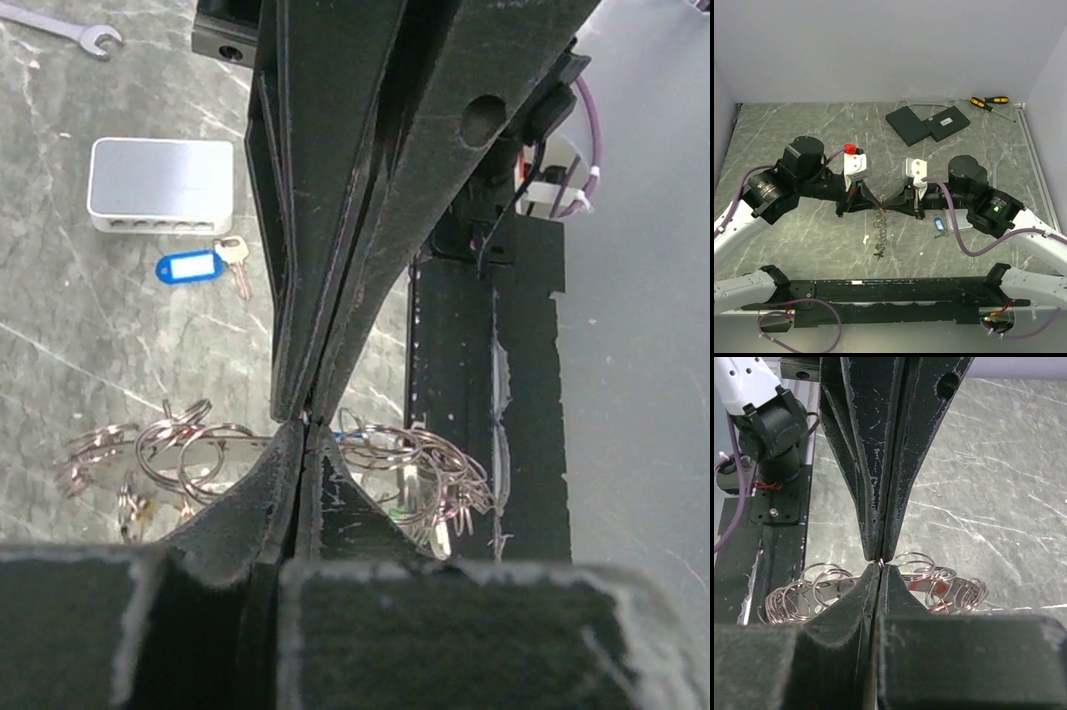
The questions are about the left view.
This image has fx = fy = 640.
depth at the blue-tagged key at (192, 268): 47 centimetres
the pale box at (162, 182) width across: 7 centimetres
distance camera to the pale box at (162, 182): 47 centimetres
